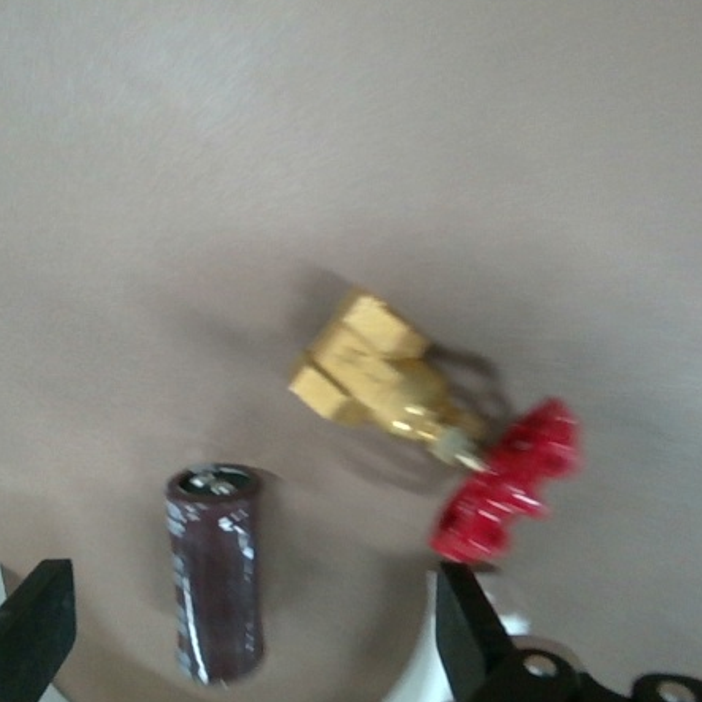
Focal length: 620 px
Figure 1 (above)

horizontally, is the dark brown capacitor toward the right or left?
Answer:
left
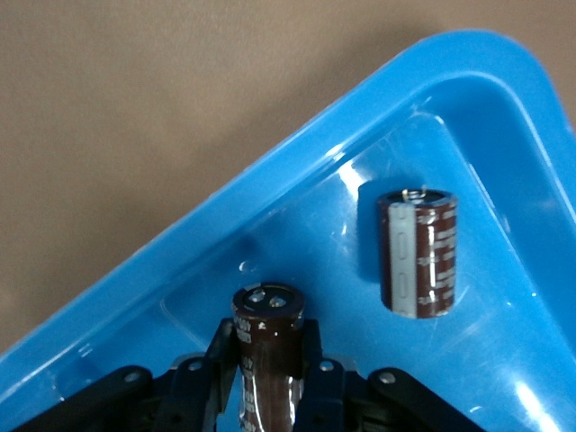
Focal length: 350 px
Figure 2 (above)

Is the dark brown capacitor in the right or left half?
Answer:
right
